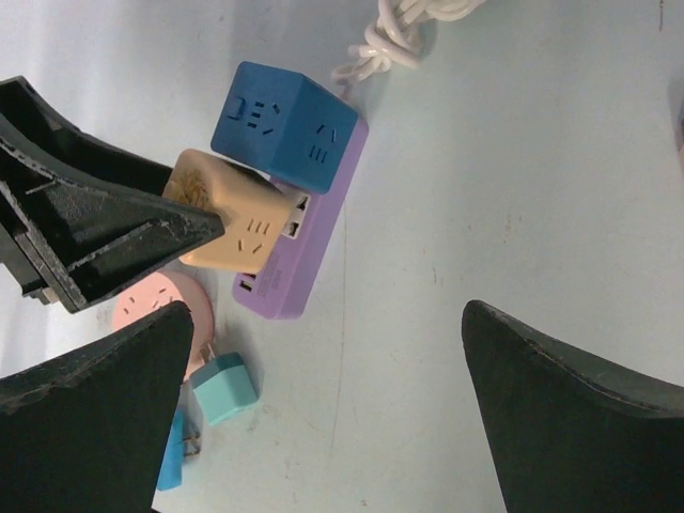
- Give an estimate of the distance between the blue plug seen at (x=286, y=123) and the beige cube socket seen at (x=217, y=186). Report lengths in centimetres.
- About 5.3 centimetres.
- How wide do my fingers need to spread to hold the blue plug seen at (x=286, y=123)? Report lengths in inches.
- About 2.3 inches.
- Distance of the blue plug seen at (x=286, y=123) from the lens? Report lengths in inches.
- About 10.2 inches.
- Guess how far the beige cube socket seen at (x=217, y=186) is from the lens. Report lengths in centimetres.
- About 25.2 centimetres.
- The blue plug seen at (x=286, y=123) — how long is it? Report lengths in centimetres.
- About 8.0 centimetres.
